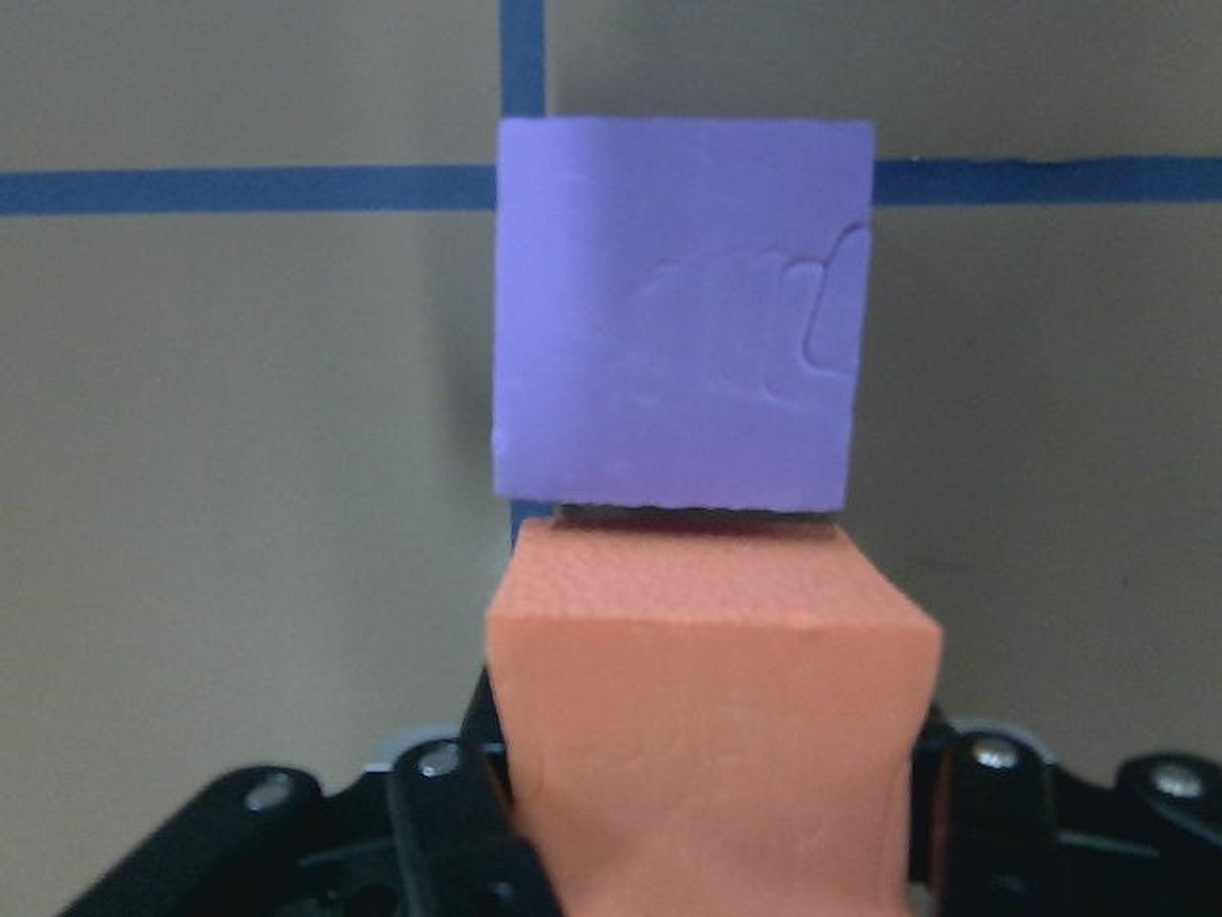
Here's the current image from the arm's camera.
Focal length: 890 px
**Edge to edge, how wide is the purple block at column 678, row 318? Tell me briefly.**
Somewhere near 5.8 centimetres.

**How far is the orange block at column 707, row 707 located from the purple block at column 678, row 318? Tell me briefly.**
Roughly 5.9 centimetres.

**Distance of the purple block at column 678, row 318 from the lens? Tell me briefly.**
About 14.0 centimetres from the camera.

